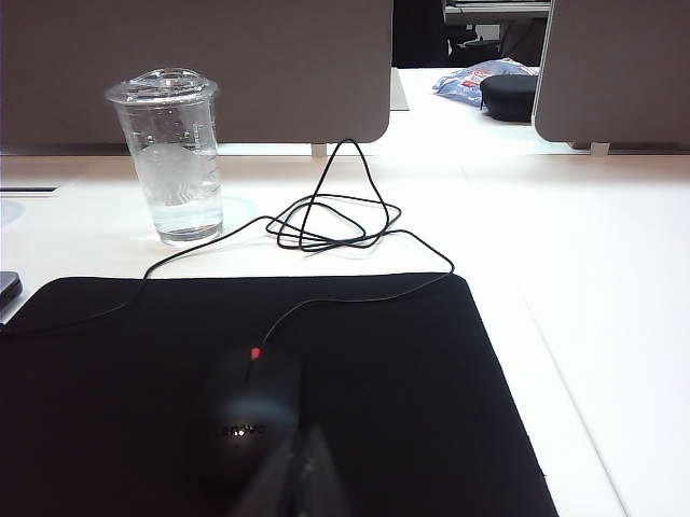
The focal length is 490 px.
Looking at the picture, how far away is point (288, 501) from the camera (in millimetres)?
83

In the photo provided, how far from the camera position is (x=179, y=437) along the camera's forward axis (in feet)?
0.91

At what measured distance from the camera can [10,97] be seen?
2.219 ft

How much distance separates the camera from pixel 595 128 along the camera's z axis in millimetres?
674

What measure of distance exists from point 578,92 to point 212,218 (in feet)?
1.63

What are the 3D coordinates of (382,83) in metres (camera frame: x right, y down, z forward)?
(0.041, -0.229, 0.648)

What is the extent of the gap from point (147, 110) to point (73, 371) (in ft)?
0.70

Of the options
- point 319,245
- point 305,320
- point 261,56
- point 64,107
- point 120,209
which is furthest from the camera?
point 64,107

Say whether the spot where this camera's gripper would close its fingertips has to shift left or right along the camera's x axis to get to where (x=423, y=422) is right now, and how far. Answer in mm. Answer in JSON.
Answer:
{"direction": "right", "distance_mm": 51}

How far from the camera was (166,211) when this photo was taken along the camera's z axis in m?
0.46

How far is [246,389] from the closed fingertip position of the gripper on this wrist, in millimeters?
183

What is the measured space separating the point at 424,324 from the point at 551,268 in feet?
0.49

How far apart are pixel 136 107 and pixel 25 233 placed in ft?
0.71

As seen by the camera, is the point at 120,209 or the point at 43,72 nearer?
the point at 120,209

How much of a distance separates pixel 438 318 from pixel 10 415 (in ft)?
0.93

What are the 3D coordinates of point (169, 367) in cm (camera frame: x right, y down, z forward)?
(-12.0, 7.4, 32.7)

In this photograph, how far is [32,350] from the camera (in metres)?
0.34

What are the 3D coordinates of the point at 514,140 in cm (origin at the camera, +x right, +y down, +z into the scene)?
(25.6, -18.2, 76.9)

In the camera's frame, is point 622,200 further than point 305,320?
Yes

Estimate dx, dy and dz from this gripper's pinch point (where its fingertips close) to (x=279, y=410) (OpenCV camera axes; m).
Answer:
(-0.028, 0.043, 0.161)

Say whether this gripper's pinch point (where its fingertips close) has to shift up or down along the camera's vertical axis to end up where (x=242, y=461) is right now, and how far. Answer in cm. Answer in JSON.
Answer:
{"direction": "down", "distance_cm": 6.3}

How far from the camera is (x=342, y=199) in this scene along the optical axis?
57.6 cm

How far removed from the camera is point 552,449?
0.892 feet

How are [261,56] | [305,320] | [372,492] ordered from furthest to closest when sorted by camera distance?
[261,56], [305,320], [372,492]

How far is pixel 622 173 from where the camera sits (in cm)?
63.6

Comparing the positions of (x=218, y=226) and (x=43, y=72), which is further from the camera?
(x=43, y=72)

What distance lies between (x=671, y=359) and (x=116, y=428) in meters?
0.36
